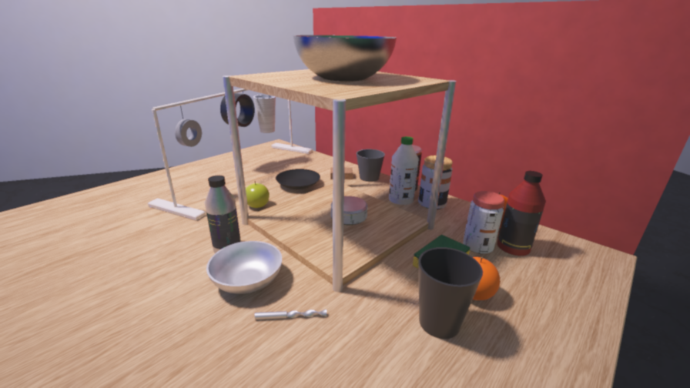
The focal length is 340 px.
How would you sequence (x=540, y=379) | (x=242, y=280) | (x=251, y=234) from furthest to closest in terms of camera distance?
(x=251, y=234) → (x=242, y=280) → (x=540, y=379)

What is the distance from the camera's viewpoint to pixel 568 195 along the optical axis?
946 mm

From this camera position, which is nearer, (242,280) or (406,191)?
(242,280)

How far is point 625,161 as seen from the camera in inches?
32.99

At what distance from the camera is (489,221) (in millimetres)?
661

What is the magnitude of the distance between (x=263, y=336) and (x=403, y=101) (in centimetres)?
93.2

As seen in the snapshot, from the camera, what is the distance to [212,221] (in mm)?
649

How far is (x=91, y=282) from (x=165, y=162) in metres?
0.292

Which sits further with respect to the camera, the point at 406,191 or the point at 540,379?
the point at 406,191

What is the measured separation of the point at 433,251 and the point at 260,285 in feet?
0.930

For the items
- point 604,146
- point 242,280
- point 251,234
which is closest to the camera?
point 242,280

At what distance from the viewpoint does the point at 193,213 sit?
80.7 centimetres

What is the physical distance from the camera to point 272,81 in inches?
23.47

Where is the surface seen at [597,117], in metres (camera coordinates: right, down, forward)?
(0.626, -0.190, 0.848)

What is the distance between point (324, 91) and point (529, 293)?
49.1 centimetres

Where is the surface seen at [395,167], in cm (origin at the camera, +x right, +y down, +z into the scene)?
(12.7, -6.7, 86.0)

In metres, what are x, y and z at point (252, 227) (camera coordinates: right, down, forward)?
(-0.211, 0.076, 0.778)

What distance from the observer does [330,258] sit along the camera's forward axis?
65.3cm

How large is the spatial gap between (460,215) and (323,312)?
46.3 centimetres

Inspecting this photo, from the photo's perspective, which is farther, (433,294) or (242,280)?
(242,280)

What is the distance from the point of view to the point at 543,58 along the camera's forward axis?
88.3 cm

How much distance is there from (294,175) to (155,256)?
454 mm

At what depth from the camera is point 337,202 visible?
20.36 inches
